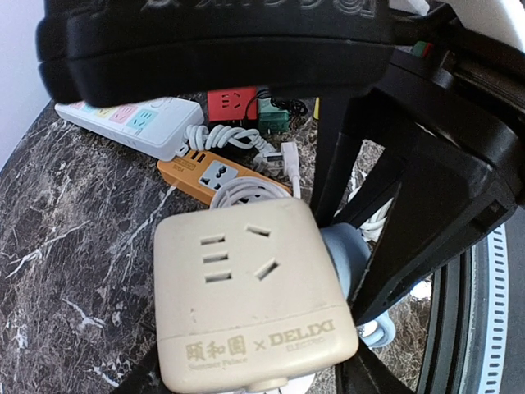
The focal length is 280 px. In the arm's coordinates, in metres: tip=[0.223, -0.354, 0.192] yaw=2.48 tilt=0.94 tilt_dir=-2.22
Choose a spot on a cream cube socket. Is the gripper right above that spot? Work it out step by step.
Cream cube socket: pixel (252, 311)
Where the gripper would land: (262, 347)
Offset right in the image ≈ -0.002 m
Offset up in the image ≈ 0.010 m
Image right, in the arm's axes = (cos(yaw), sin(yaw)) = (cos(2.48), sin(2.48)) = (-0.789, 0.614)
Image up, in the arm's axes = (-sin(yaw), cos(yaw)) = (-0.614, -0.789)
Move = offset right × image right + offset up × image up = -0.002 × (-0.789, 0.614) + 0.010 × (-0.614, -0.789) = (-0.005, -0.009) m
New position = tip + move = (0.223, -0.354) + (-0.005, -0.009) = (0.218, -0.363) m
Distance to move = √((-0.005)² + (-0.009)²) = 0.010 m
Lined up (within 0.02 m)? 0.010 < 0.02, so yes
